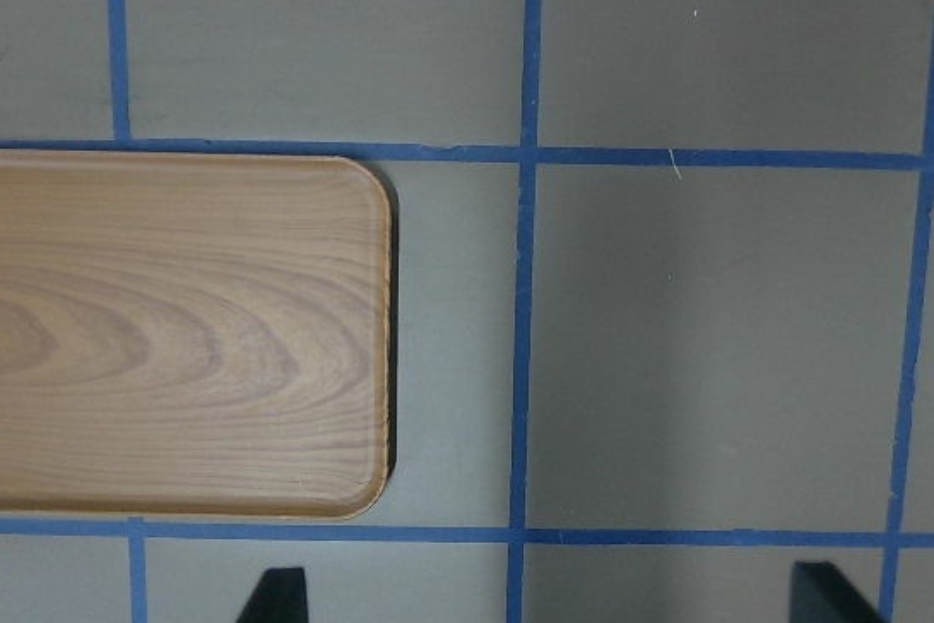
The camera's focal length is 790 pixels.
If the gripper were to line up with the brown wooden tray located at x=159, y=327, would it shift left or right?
left
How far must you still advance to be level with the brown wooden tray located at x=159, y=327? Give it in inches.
13.0 inches
